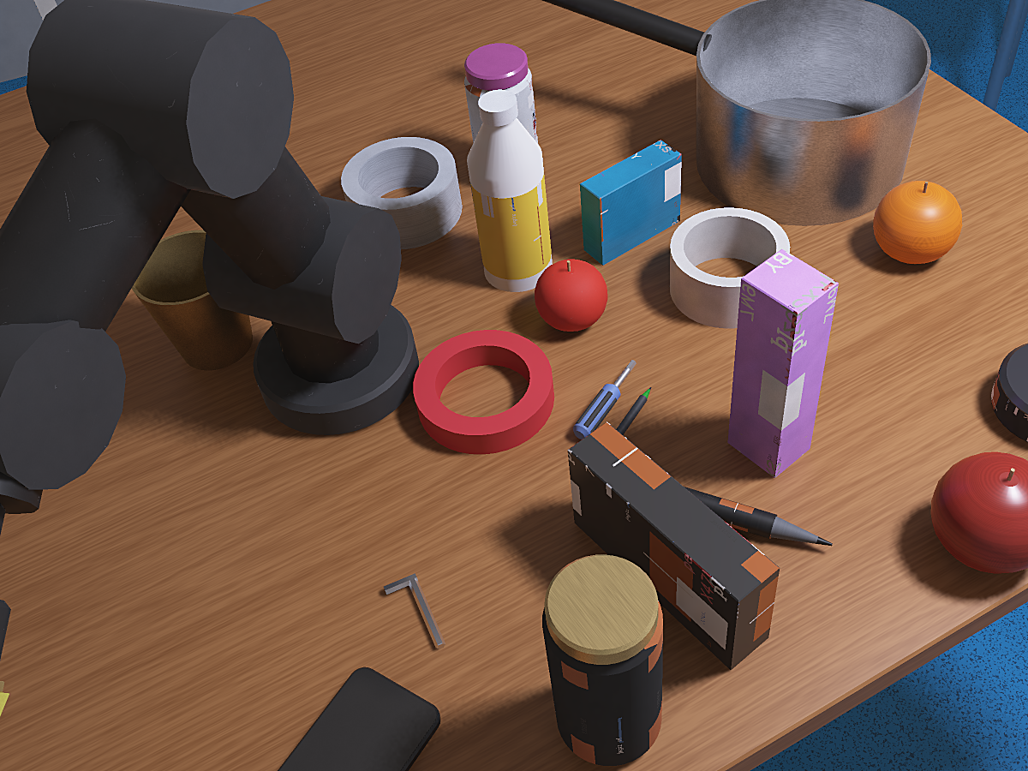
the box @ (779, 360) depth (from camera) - 0.731 m
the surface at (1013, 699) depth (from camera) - 1.618 m
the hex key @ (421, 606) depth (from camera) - 0.770 m
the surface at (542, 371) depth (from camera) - 0.879 m
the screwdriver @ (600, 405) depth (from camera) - 0.860 m
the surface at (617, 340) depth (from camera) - 0.926 m
